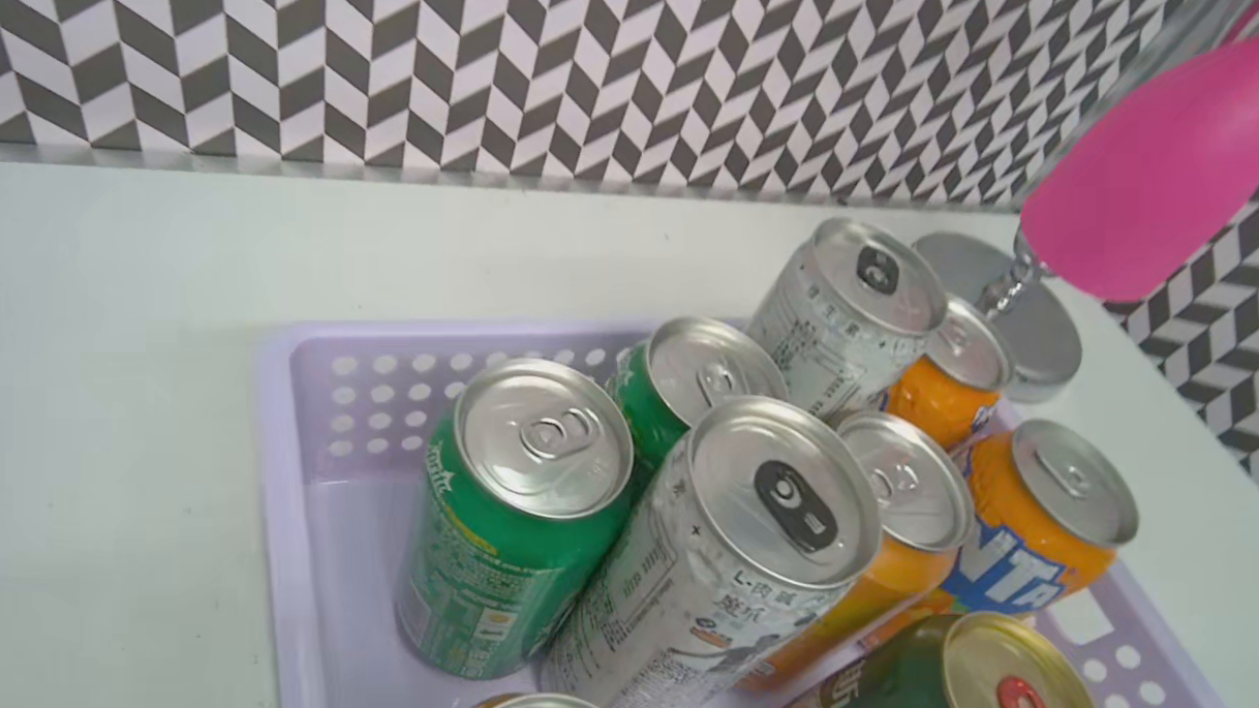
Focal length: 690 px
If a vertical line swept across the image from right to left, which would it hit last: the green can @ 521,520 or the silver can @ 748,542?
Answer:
the green can
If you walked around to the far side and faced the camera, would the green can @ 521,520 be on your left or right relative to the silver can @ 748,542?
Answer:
right
